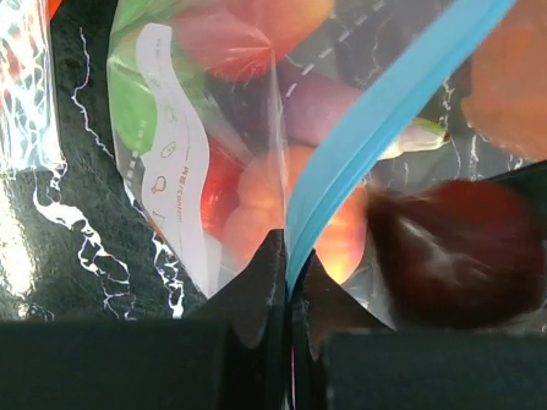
<question>Is the spot at (107, 258) less than 0.2 metres out from the lens? Reply YES or NO.</question>
<answer>NO</answer>
<question>What's the range from the camera to the spot at (179, 61)? Roughly is fine. Use a full sentence.</question>
<answer>The z-distance from the camera to the spot at (179, 61) is 0.24 metres.</answer>
<question>The spot at (378, 130) further away than the spot at (83, 115)? Reply YES or NO.</question>
<answer>NO</answer>
<question>Need depth of the spot at (509, 58) from the camera. Roughly is fine. Use a full sentence.</question>
<answer>Relative to the camera, the spot at (509, 58) sits at a depth of 0.35 metres.</answer>
<question>So how far away from us is the spot at (514, 81) in this picture? Roughly is fine. Use a full sentence.</question>
<answer>In this image, the depth of the spot at (514, 81) is roughly 0.35 metres.</answer>
